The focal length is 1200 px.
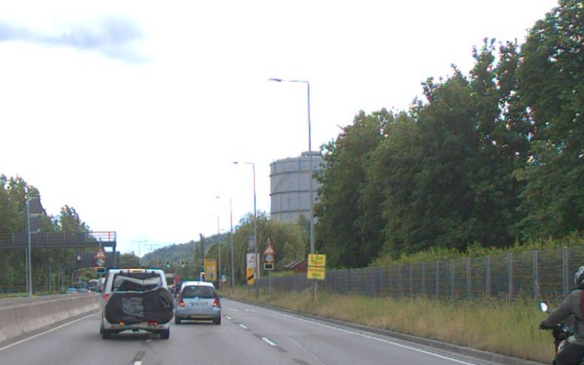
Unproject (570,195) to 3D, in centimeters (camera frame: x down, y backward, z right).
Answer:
(45, -4167, 957)

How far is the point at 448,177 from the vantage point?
2613 inches

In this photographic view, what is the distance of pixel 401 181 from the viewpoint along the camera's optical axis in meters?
72.9

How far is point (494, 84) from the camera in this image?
73680mm

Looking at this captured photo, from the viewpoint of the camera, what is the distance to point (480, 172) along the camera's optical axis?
65989mm

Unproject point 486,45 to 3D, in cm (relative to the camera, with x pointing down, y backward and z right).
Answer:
(-763, -7183, 1145)

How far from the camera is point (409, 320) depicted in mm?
34181

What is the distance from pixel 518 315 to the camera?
27.6m

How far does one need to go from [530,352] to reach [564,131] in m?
24.5

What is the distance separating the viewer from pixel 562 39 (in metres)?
41.7

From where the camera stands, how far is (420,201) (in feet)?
222

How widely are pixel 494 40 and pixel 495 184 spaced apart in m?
9.78

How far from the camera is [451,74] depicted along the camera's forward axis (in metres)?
72.2

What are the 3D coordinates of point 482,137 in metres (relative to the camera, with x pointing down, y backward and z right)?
(-2.43, -69.49, 10.90)
